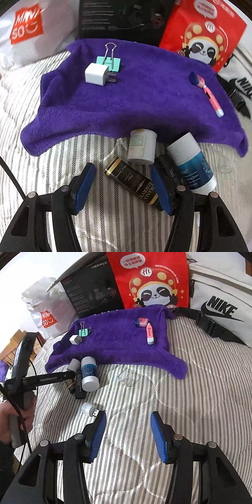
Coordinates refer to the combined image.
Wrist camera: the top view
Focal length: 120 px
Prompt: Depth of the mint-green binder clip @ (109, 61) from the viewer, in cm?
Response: Approximately 18.5 cm.

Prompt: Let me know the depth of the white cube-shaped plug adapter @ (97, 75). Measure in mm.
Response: Approximately 153 mm.

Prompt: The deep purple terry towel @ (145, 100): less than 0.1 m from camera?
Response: No.

